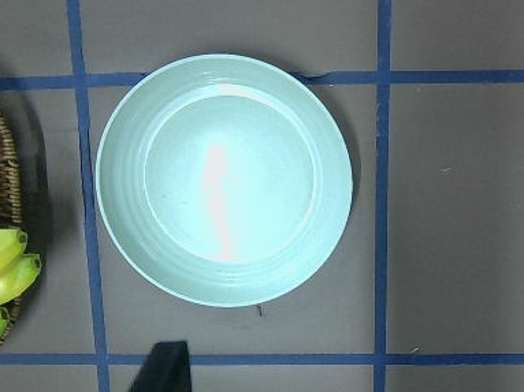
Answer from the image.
Operator: The gripper must shift which way to line up with the plate at [225, 168], left or right? Answer in JSON.
Robot: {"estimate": "left"}
Operator: What's the forward offset of the plate at [225, 168] from the fingertips along the tool axis? Report lengths in m. Answer in JSON.
Robot: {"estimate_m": 0.352}
